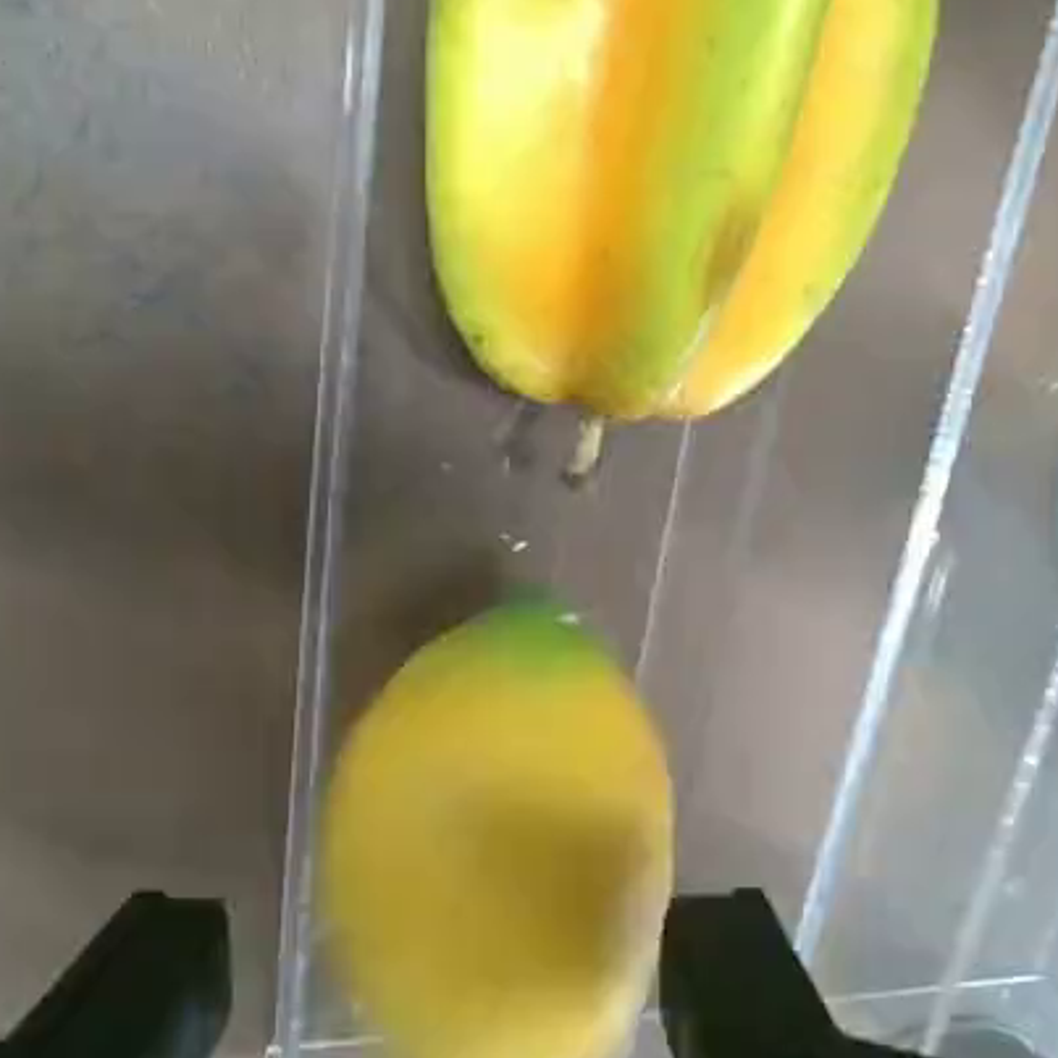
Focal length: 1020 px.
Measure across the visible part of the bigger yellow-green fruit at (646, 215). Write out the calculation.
Actual size ~ 6.7 cm
Endpoints: (429, 215), (878, 215)
Size in the image = 878 - 429 = 449 px
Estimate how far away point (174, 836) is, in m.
0.208
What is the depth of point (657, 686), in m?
0.227
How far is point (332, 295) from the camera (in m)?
0.178
